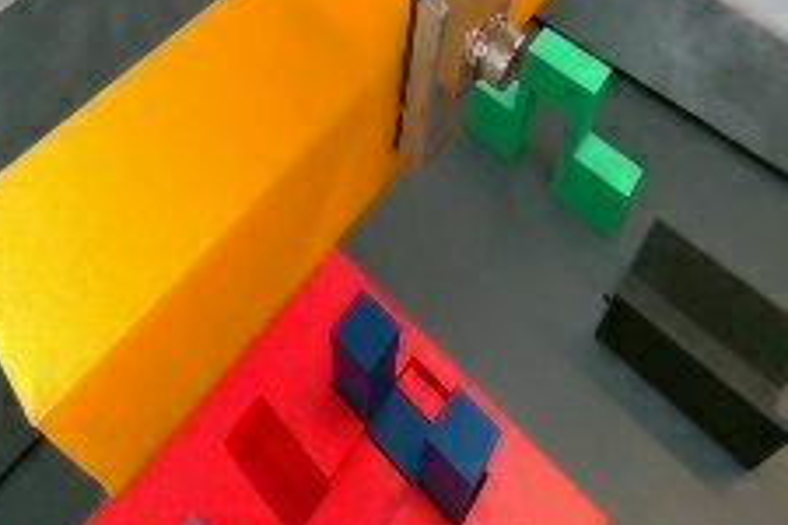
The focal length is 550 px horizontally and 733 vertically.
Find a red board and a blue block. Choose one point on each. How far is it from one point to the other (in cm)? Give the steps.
Red board: pixel (281, 477), depth ≈ 37.5 cm
Blue block: pixel (460, 449), depth ≈ 28.8 cm
Difference in the image plane ≈ 11.1 cm
Depth difference = 37.5 − 28.8 = 8.7 cm
Total distance = √(difference in the image plane² + depth difference²) = √(11.1² + 8.7²) = 14.1 cm
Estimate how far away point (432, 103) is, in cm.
13.2
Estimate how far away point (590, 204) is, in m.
0.482
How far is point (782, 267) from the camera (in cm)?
46.4
